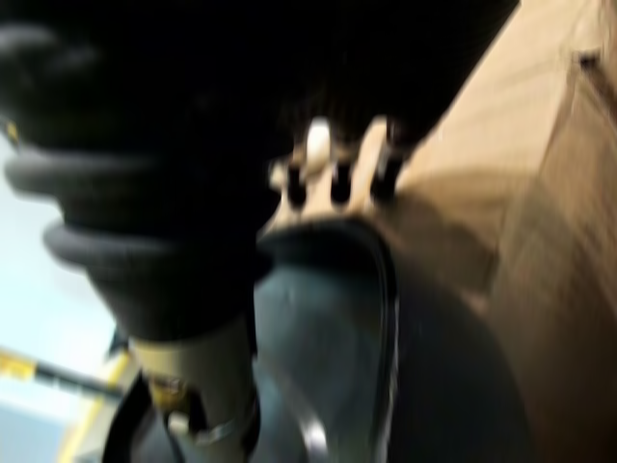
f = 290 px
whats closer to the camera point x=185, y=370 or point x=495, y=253 Point x=185, y=370.
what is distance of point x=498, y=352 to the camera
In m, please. 0.084 metres.
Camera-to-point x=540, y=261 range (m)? 0.094 metres.
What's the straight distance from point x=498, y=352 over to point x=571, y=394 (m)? 0.018 metres.
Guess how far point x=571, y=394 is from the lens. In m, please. 0.075 metres.
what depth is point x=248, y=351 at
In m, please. 0.081 metres.
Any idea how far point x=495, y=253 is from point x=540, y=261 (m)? 0.013 metres.
